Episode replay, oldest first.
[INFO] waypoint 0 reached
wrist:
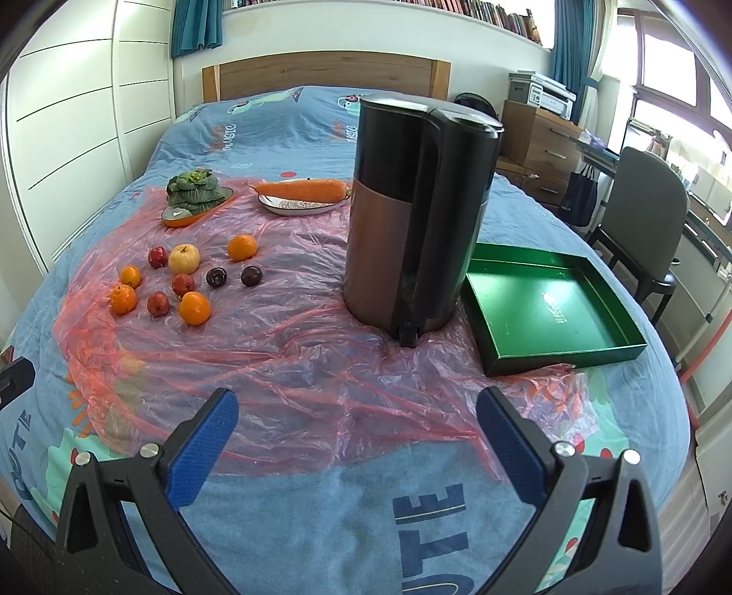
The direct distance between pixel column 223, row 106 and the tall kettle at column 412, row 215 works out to 144.4 centimetres.
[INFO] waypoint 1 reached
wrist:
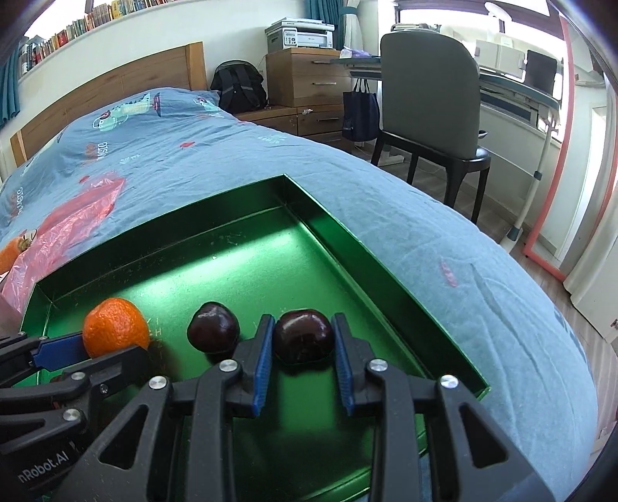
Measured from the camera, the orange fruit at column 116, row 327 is 9.5 centimetres away.
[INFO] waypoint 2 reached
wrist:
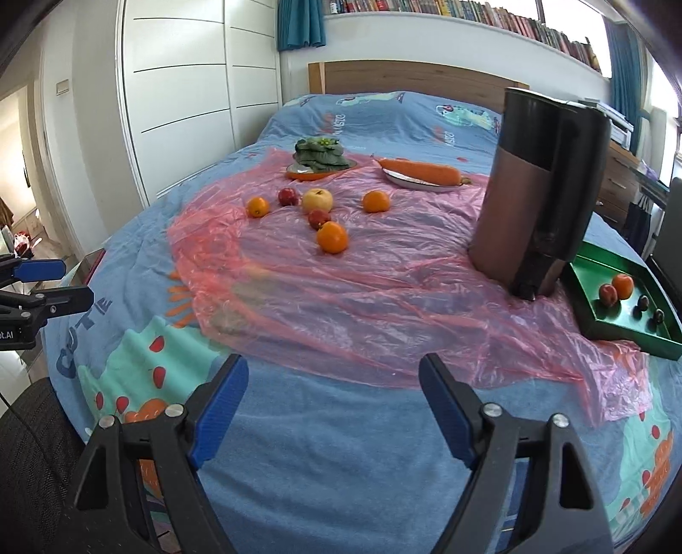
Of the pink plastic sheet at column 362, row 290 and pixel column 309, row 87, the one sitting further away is pixel column 309, row 87.
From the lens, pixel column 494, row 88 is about 111.4 centimetres away.
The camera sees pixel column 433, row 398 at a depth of 9.2 centimetres.
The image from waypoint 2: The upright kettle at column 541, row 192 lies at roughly 19.2 centimetres from the camera.
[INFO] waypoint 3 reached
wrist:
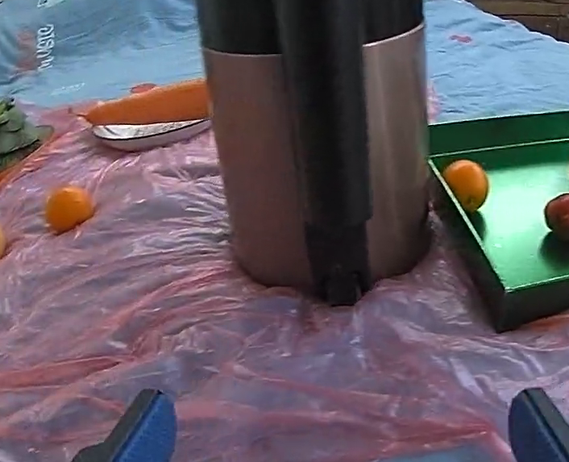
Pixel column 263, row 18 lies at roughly 22.5 centimetres from the camera.
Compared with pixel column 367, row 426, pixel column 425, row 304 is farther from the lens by 5.6 centimetres.
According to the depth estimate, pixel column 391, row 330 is 25.7 centimetres from the camera.
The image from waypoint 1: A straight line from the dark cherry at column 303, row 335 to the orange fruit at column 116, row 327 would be 10.0 centimetres long.
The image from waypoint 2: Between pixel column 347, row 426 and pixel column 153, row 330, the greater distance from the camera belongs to pixel column 153, row 330.
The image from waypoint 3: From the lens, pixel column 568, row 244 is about 30.4 centimetres away.
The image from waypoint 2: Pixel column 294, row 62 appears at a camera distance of 144.2 centimetres.
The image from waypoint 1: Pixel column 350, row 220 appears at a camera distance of 19.3 centimetres.
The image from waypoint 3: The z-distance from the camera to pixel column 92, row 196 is 45.9 centimetres.
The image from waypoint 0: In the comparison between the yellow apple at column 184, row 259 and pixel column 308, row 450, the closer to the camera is pixel column 308, row 450.
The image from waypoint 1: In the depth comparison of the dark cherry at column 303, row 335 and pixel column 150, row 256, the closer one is the dark cherry at column 303, row 335.
